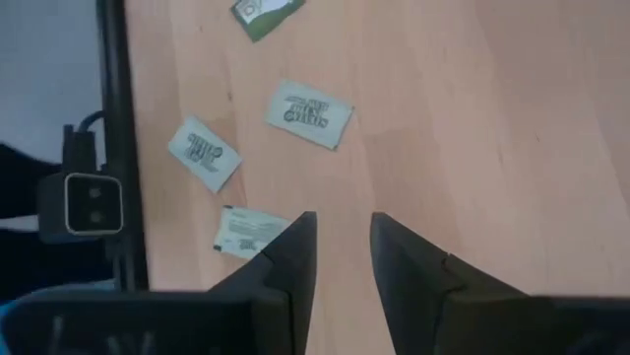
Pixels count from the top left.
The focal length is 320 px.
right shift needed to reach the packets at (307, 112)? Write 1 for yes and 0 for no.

0

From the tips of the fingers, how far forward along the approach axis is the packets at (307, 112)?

14.3 cm.

